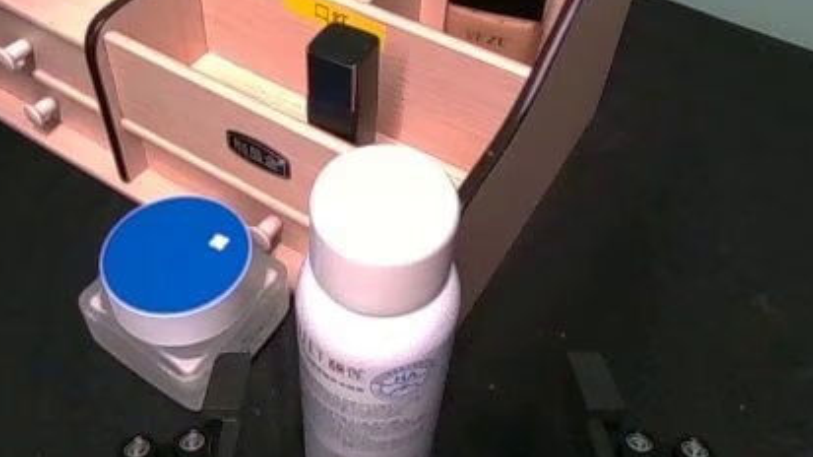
<question>What's the straight distance from the box located at (x=166, y=2) over to the blue lid located at (x=178, y=251)? [centimetres] Return JSON.</question>
<answer>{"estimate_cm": 11.5}</answer>
<question>How wide is the blue lid where the fingers would close on it? [centimetres] Return JSON.</question>
<answer>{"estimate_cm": 5.3}</answer>
